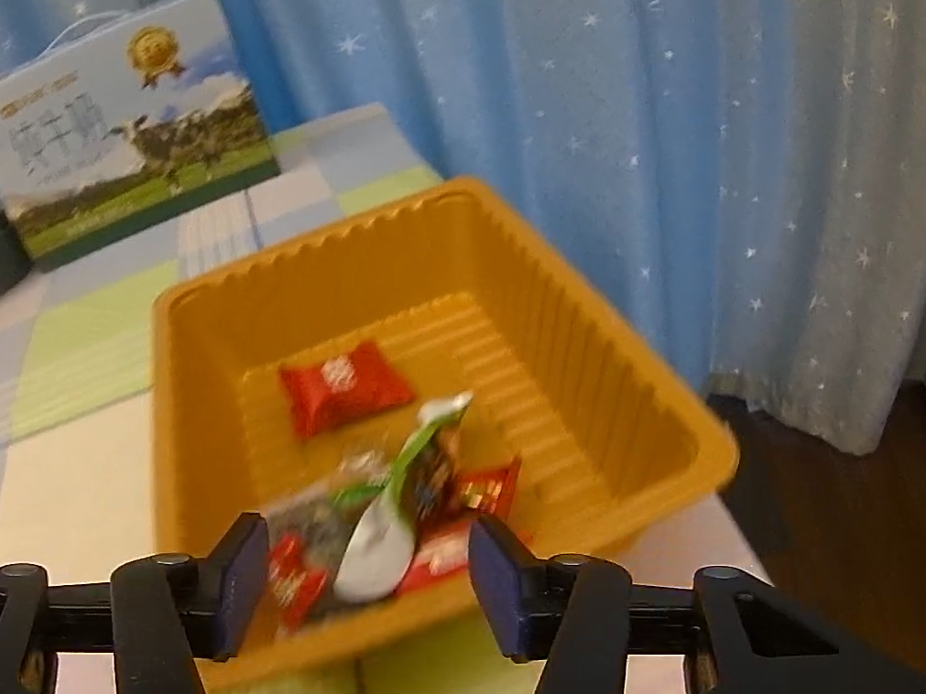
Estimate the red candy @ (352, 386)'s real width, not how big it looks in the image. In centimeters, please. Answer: Measured across, the red candy @ (352, 386) comes to 3.5 centimeters.
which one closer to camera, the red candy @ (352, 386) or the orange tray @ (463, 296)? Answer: Comparing how far the red candy @ (352, 386) and the orange tray @ (463, 296) are from the camera, the nearer is the red candy.
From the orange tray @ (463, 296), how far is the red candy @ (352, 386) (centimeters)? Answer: The straight-line distance between the orange tray @ (463, 296) and the red candy @ (352, 386) is 11.3 centimeters.
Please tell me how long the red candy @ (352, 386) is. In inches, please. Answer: Measured along its longest side, the red candy @ (352, 386) is about 2.3 inches.
